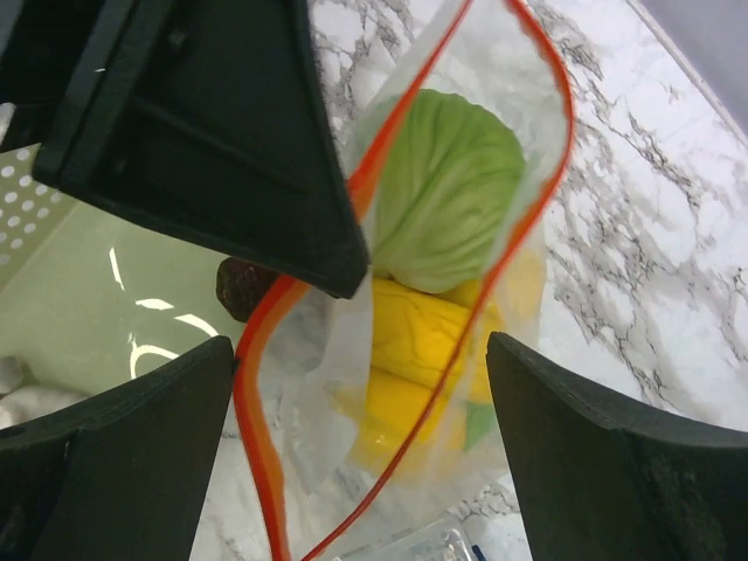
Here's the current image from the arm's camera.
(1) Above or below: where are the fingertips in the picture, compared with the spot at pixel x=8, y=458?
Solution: above
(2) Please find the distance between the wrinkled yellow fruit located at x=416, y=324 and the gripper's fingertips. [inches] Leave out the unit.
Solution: 3.4
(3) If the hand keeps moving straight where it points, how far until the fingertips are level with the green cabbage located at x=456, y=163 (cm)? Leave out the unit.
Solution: 8.6
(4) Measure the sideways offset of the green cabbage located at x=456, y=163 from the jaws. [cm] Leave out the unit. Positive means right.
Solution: +4.1
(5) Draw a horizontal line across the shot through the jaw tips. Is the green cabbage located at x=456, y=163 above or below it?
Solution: above
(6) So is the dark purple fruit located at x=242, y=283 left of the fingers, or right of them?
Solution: left
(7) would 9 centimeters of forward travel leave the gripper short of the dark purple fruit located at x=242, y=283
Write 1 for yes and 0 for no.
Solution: 1
